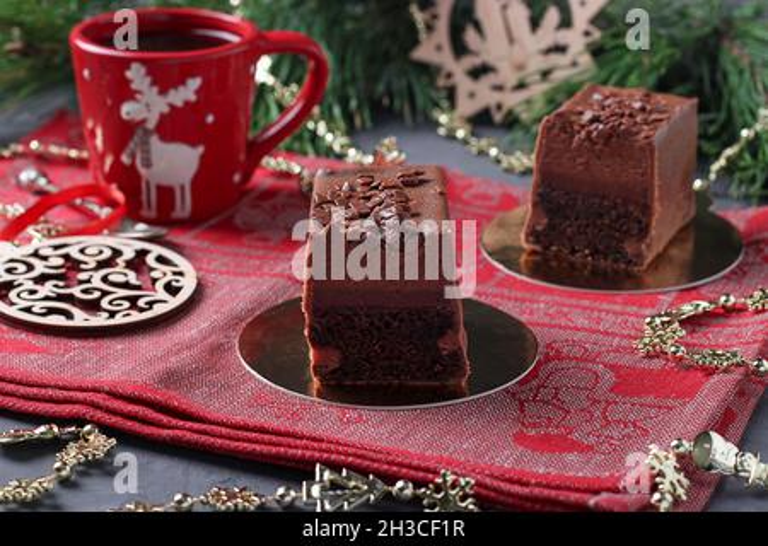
What width must the gripper clear to close on the mug handle? (Unit: mm) Digits only.

36

Before I pick it up, is the chocolate cake slice at 381,299 wider than 40 millimeters? Return a boolean.

true

Planning a pinch grasp on the red ceramic mug: how wide is it? (Unit: mm) Digits only.

104

Along whichever side is longest, how long is the mug handle? (Unit: mm) Digits only.

64

